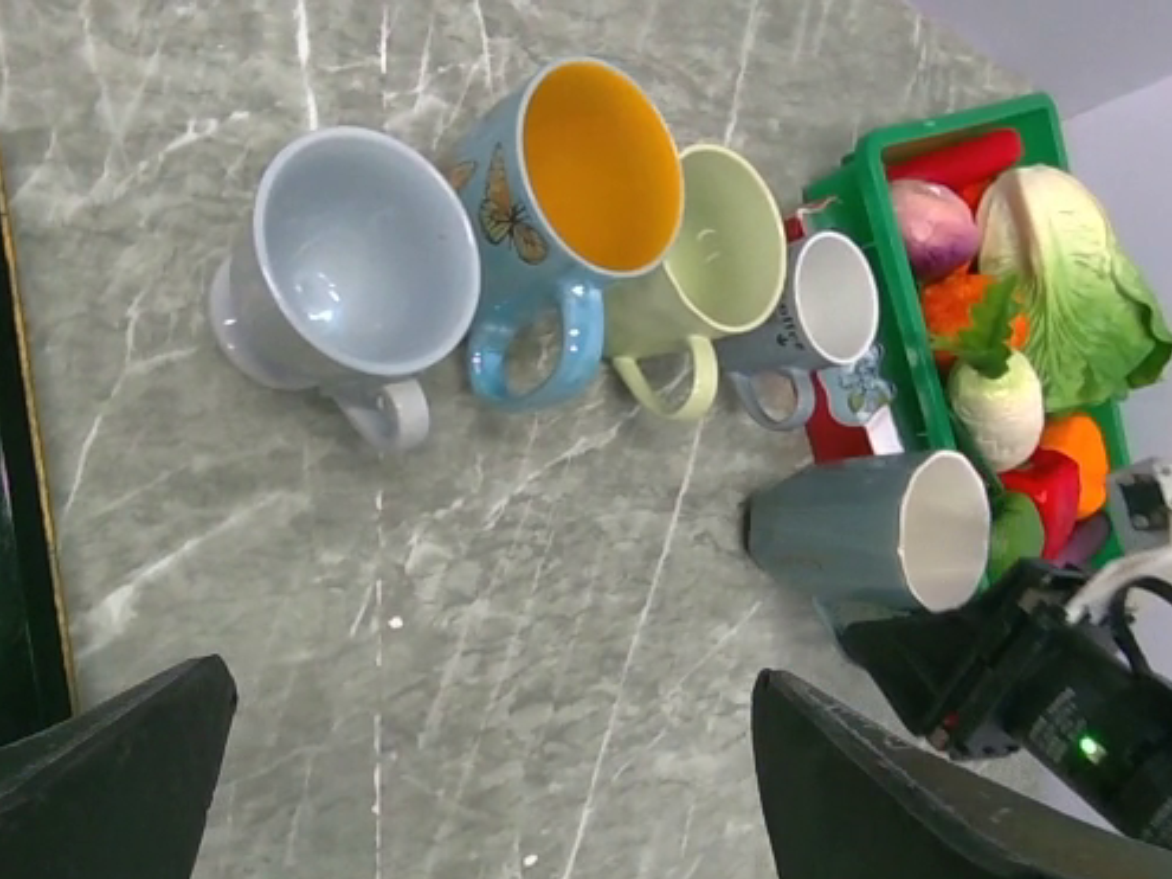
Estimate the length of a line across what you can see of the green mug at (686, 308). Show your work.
True size ≈ 12.1 cm
Endpoints: (637, 399), (759, 175)
Size in the image = √((759 − 637)² + (399 − 175)²) = 255 px
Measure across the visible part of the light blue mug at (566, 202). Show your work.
True size ≈ 12.0 cm
Endpoints: (552, 63), (586, 386)
Size in the image = √((586 − 552)² + (386 − 63)²) = 325 px
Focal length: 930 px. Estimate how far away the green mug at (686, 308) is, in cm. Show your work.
Depth = focal length × true size / size in the image = 930 × 12.1 / 255 = 44.1 cm
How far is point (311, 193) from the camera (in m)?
0.325
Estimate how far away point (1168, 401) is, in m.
0.733
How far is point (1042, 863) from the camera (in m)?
0.074
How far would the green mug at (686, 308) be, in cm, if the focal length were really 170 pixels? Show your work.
Depth = focal length × true size / size in the image = 170 × 12.1 / 255 = 8.1 cm
